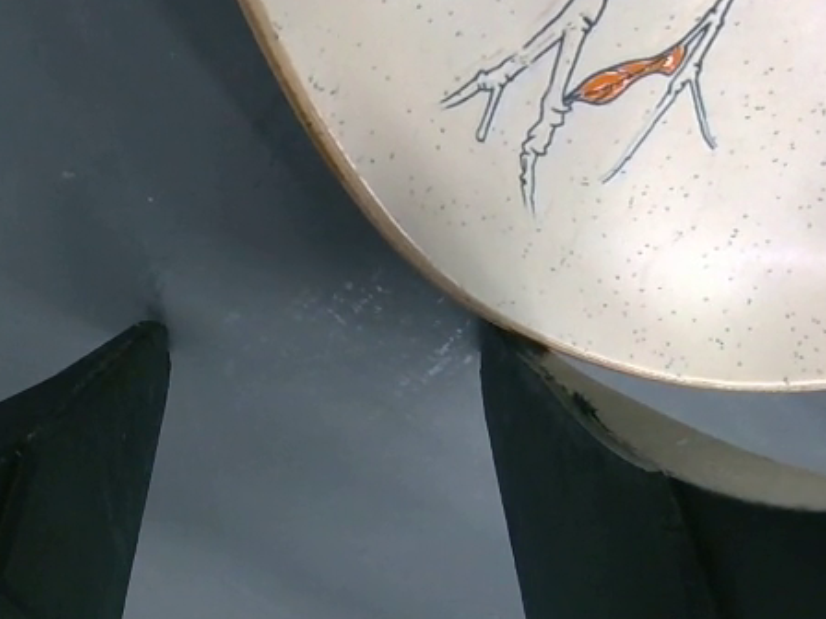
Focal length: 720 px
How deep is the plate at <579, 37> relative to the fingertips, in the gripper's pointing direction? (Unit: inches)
0.3 inches
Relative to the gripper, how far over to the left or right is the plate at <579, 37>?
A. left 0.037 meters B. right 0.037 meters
B. right 0.037 meters
